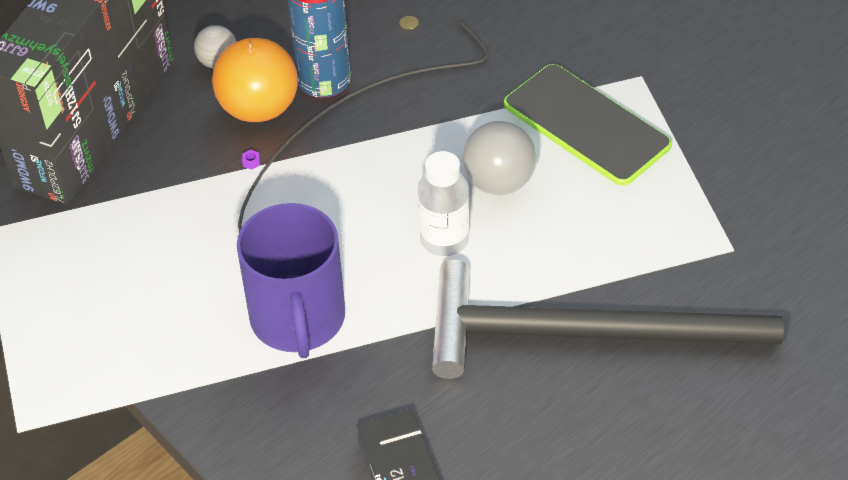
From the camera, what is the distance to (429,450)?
1444mm

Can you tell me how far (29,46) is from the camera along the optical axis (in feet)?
5.039

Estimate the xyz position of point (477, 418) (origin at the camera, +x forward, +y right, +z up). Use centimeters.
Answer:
(146.3, 4.5, -15.1)

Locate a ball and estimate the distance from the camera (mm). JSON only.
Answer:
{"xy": [499, 158], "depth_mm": 1567}

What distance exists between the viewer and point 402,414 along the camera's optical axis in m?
1.433

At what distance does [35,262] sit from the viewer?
158.2 centimetres

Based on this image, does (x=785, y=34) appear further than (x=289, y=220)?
Yes

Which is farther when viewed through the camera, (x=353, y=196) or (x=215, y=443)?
(x=353, y=196)

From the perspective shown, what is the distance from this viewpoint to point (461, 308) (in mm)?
1504

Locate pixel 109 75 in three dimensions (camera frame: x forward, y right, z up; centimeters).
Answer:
(162.8, -29.6, 15.5)

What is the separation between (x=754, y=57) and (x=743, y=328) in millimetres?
358

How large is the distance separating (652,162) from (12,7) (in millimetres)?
716

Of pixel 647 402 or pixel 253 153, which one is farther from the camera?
pixel 253 153

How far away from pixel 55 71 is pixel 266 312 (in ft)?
0.953

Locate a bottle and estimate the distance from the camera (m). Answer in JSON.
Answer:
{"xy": [443, 206], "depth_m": 1.520}

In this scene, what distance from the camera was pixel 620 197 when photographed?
1.613 metres

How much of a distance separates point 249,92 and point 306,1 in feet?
0.339

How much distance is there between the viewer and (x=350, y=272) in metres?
1.565

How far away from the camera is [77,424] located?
2390 mm
